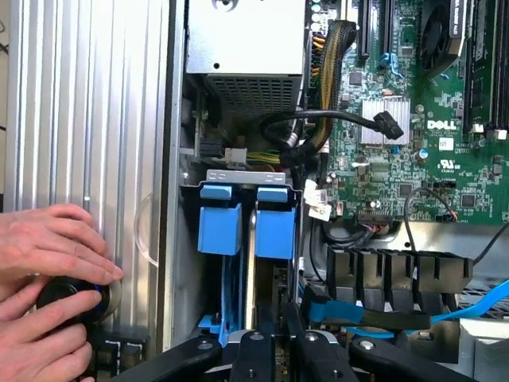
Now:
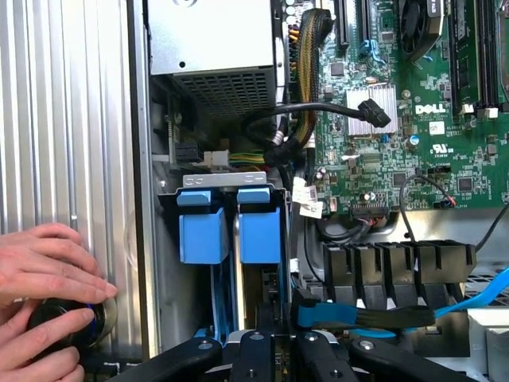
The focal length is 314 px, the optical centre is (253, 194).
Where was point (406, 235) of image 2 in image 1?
[406, 245]
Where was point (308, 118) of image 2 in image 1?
[326, 124]
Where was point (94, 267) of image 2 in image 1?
[104, 249]
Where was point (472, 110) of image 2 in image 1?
[481, 130]
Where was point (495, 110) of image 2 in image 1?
[504, 132]
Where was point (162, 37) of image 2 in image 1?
[200, 38]
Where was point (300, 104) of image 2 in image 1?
[319, 111]
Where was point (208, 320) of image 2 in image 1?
[216, 307]
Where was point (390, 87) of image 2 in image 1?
[405, 101]
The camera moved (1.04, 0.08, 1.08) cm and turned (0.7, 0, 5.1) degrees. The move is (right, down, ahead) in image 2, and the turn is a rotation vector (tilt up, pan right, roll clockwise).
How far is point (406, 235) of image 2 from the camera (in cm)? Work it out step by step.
Same point in image 1: (406, 245)
Lens distortion: small
With the camera's turn undone = (406, 245) rotated by (-0.7, 0, -5.1) degrees = (410, 235)
Parallax in x = 410 - 406 = 4 px, too small to triangulate
Depth: about 30.6 cm
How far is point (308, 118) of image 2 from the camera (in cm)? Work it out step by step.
Same point in image 1: (326, 124)
Lens distortion: small
With the camera's turn undone = (326, 124) rotated by (-0.7, 0, -5.1) degrees = (319, 122)
Parallax in x = 319 - 308 = 11 px
Pixels from centre = 319 - 253 = 66 px
Depth = (focal length * move right - pixels from centre * move ahead) / parallax = (314 * 1.04 - 66 * 1.08) / 11 = (326.56 - 71.28) / 11 = 255.28 / 11 = 23.2 cm
